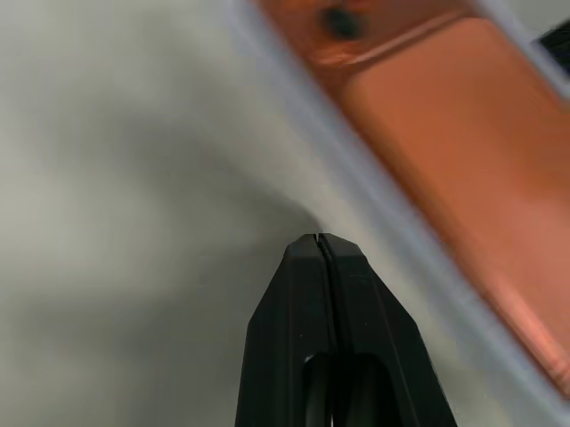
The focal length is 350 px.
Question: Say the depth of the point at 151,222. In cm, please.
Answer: 9.9

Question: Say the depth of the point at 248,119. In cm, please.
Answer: 11.4

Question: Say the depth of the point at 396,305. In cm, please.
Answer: 6.6

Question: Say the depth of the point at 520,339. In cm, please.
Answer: 9.0

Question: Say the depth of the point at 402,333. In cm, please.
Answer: 6.1

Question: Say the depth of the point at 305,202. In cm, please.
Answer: 11.0

